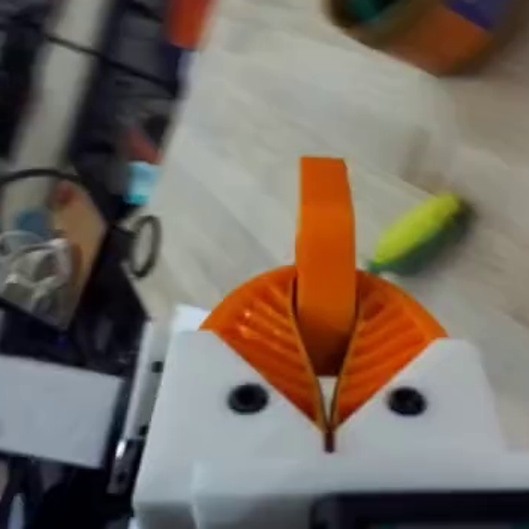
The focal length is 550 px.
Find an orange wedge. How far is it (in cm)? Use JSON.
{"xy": [325, 231], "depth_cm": 15.3}
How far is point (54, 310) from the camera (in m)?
1.29
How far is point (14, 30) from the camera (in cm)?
308.2
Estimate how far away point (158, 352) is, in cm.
34.4
